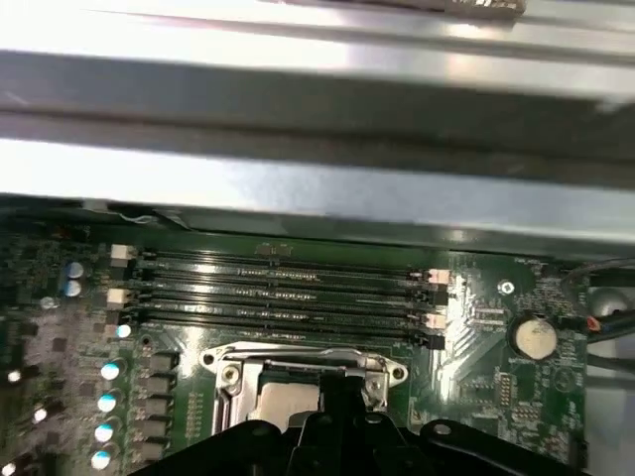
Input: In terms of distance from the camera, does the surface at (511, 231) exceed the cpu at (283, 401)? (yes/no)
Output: no
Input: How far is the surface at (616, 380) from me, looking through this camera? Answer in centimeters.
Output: 21.1 centimeters
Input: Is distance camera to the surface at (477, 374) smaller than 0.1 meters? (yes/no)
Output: no
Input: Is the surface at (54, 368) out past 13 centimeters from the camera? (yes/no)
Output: yes
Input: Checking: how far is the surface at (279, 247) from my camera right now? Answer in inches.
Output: 7.7 inches
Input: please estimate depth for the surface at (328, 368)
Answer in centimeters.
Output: 18.8 centimeters
